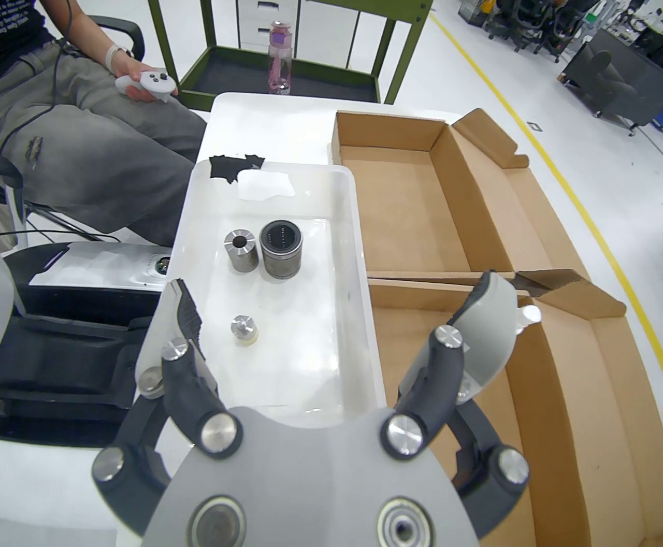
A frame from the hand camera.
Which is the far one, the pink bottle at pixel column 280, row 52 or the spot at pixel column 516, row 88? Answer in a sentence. Depth comparison of the pink bottle at pixel column 280, row 52 and the spot at pixel column 516, row 88: the farther is the spot at pixel column 516, row 88.
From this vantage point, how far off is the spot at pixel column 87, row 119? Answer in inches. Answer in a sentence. The distance from the camera to the spot at pixel column 87, row 119 is 17.7 inches.
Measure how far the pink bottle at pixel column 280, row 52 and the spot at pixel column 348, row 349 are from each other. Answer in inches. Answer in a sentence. The distance of the pink bottle at pixel column 280, row 52 from the spot at pixel column 348, row 349 is about 35.1 inches.
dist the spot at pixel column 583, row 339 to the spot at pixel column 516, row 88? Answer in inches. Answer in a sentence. In the real scene, the spot at pixel column 583, row 339 and the spot at pixel column 516, row 88 are separated by 122.5 inches, point to point.
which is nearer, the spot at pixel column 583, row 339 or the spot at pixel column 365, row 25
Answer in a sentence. Between the spot at pixel column 583, row 339 and the spot at pixel column 365, row 25, the one that comes first in depth is the spot at pixel column 583, row 339.
